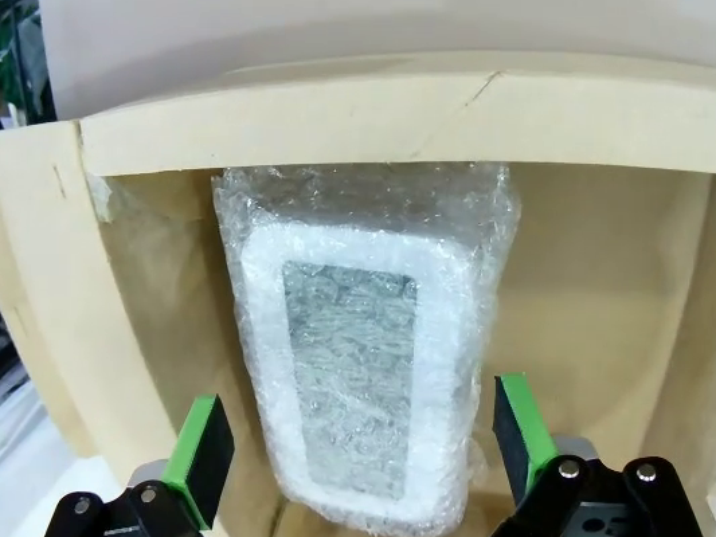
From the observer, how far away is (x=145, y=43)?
178 millimetres

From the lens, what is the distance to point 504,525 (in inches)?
3.31

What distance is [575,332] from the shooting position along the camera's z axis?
0.187m

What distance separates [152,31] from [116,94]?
0.036 m

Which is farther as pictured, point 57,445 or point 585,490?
point 57,445

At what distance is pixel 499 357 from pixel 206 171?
5.52 inches

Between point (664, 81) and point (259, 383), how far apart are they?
5.95 inches

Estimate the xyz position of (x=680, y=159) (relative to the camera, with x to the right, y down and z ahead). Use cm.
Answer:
(5.3, -1.8, 6.6)

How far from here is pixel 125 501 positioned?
0.097 m

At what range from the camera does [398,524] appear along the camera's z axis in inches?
7.53

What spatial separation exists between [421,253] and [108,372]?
4.48 inches

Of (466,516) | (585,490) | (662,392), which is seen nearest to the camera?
(585,490)

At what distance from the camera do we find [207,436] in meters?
0.126

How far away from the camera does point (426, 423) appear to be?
0.160 m

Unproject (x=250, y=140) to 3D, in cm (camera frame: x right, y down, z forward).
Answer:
(-2.0, -2.4, 8.9)

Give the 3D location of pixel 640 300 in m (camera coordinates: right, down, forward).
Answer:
(0.112, 0.013, 0.173)

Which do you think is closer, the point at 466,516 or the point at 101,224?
the point at 101,224

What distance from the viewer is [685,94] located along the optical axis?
0.204 ft

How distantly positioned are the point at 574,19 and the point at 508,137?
0.314 ft

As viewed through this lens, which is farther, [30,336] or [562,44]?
[30,336]

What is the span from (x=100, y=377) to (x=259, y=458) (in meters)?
0.081

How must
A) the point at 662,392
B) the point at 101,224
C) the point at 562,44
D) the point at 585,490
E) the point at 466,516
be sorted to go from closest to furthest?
the point at 585,490
the point at 101,224
the point at 562,44
the point at 662,392
the point at 466,516

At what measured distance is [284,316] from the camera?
14.7 cm
